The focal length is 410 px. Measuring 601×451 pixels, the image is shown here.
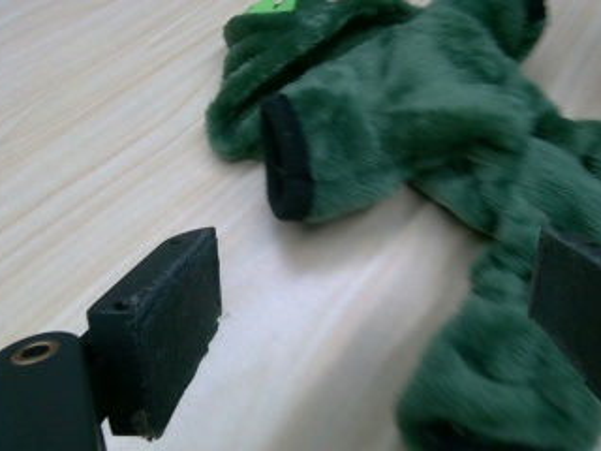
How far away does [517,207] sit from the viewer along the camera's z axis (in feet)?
0.50

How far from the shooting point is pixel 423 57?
0.17m

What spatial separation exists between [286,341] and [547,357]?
9.3cm

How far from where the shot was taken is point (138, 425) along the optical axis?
2.48 inches

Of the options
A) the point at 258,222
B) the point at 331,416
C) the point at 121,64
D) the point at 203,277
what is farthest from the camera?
the point at 121,64

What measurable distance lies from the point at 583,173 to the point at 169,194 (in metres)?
0.18

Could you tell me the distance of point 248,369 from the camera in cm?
15.7

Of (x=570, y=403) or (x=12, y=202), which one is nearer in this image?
(x=570, y=403)

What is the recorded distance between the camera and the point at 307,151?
0.16 metres

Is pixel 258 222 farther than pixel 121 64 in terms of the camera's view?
No

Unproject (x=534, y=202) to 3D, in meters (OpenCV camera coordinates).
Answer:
(0.093, -0.009, 0.153)

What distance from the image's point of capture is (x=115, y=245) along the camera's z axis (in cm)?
18.9

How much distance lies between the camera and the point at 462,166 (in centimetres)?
16.9

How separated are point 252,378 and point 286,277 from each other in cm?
4.3

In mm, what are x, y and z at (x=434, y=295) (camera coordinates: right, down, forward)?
(56, 30, 166)

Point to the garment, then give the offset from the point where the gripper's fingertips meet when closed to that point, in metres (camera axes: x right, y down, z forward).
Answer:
(431, 104), offset (0.032, -0.056, 0.047)

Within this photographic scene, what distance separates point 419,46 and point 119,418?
17.6 centimetres

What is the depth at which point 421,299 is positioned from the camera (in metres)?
0.17
